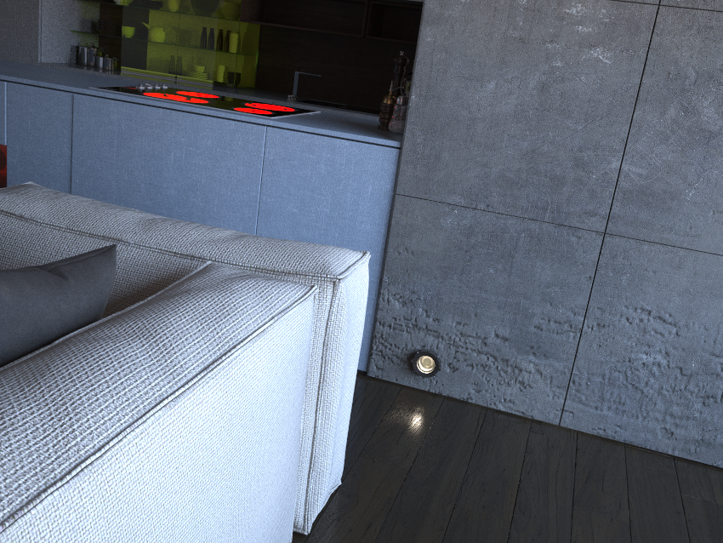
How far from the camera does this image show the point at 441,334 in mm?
2586

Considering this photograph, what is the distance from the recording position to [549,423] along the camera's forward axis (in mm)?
2561

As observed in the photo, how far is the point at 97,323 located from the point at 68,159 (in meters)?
1.83

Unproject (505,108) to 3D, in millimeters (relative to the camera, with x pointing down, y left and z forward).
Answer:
(-503, -445, 2345)

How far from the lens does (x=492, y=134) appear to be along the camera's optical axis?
2376mm

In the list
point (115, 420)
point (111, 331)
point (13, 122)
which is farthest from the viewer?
point (13, 122)

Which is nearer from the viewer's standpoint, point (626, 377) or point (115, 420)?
point (115, 420)

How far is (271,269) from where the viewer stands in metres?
1.65

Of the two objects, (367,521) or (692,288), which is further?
(692,288)

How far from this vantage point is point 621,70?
2.23 meters

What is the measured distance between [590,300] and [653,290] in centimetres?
19

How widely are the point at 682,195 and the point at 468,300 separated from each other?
724mm

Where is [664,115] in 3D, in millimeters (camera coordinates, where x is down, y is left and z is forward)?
(-453, -880, 2221)

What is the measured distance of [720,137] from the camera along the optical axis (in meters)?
2.20

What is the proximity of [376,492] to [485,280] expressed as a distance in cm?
82

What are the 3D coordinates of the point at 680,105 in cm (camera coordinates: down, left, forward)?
(-48, -92, 221)

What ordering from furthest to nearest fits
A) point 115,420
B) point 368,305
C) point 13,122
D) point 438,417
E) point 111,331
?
1. point 13,122
2. point 368,305
3. point 438,417
4. point 111,331
5. point 115,420

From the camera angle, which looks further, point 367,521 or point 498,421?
point 498,421

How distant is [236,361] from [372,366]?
150 cm

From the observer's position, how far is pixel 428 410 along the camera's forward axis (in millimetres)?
2524

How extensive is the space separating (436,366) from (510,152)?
757 millimetres

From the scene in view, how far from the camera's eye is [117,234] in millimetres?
1757

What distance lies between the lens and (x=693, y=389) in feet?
7.83
